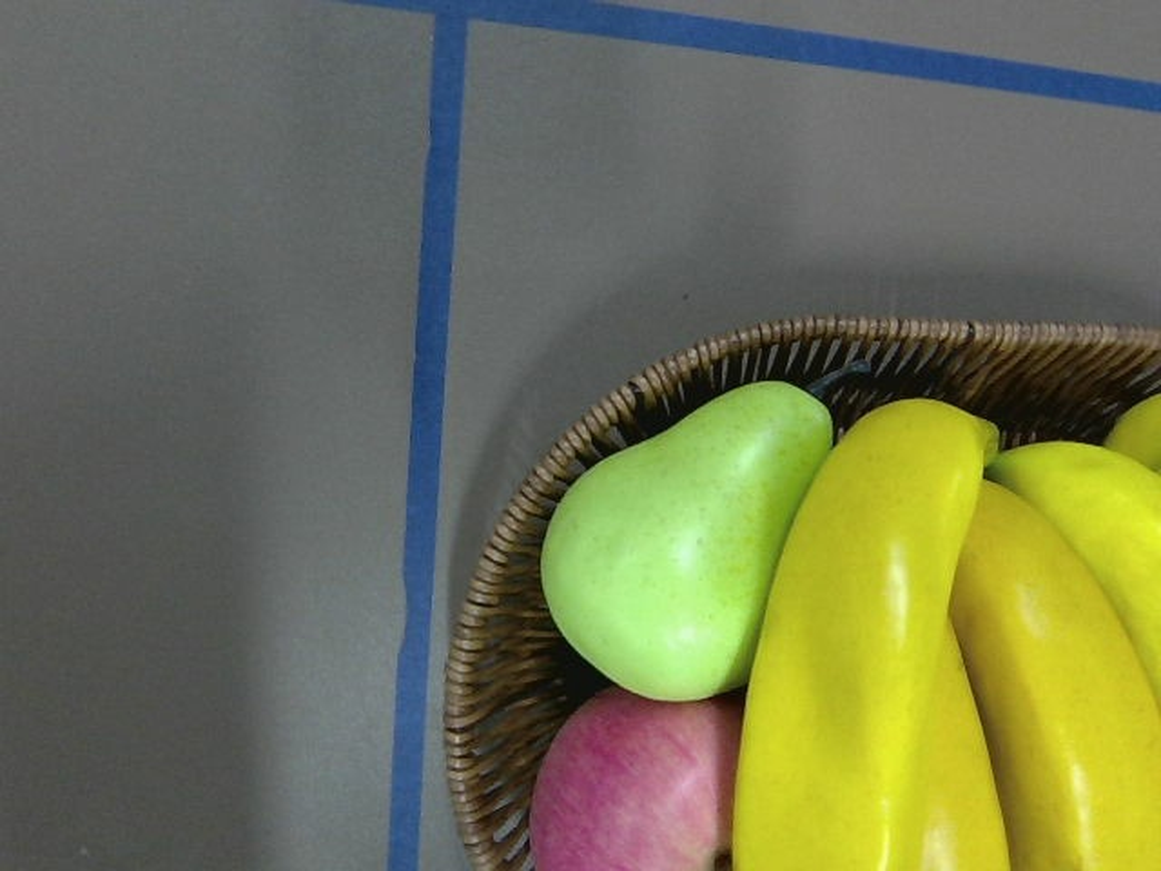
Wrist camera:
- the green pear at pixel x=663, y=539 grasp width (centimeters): 5.7
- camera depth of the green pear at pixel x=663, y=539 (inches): 8.0
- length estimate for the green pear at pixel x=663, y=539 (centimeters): 8.0
